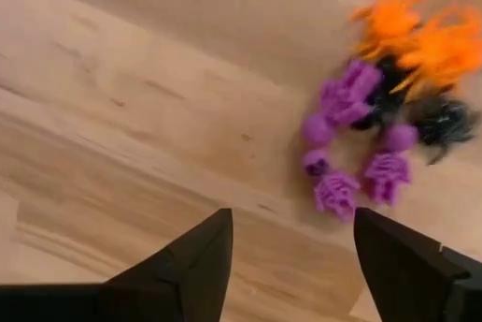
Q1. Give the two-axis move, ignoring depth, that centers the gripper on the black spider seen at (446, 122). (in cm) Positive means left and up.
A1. -6.1, 3.0

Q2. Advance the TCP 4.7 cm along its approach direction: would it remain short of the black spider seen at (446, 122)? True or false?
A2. false

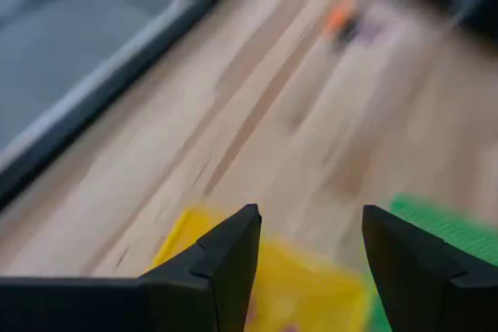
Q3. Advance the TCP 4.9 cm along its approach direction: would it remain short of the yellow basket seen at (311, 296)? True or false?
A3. true

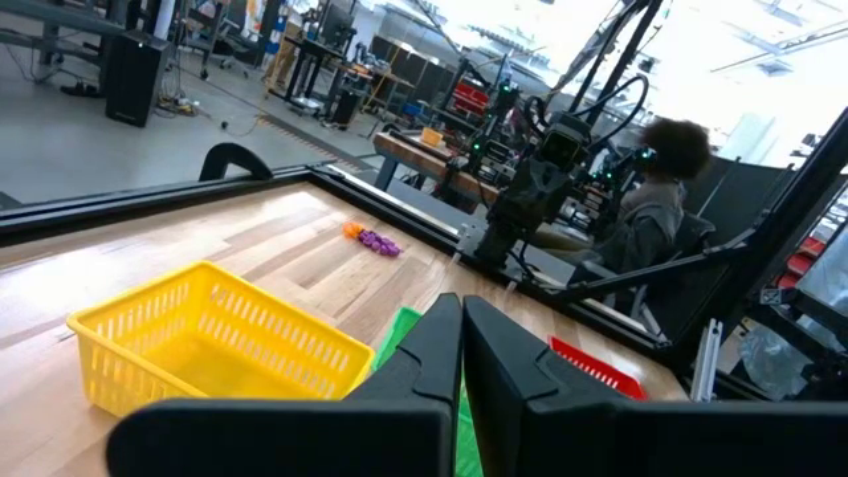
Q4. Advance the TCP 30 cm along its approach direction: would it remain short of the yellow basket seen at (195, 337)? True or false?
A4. false

